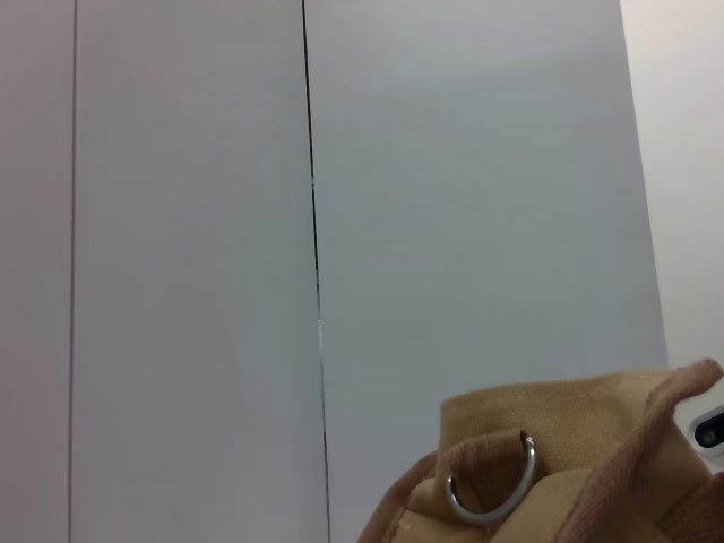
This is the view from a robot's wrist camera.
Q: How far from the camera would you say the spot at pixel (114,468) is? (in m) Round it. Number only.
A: 0.53
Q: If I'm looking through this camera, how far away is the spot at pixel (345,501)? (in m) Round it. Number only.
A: 0.86
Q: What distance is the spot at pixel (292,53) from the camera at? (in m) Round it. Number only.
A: 0.93
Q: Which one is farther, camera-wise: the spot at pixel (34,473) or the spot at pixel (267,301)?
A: spot at pixel (267,301)
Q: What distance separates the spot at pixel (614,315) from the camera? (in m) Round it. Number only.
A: 0.79
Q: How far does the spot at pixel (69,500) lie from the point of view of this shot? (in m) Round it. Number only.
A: 0.49
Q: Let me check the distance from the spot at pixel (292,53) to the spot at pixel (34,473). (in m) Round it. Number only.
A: 0.64
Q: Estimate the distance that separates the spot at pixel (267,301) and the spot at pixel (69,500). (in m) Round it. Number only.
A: 0.34
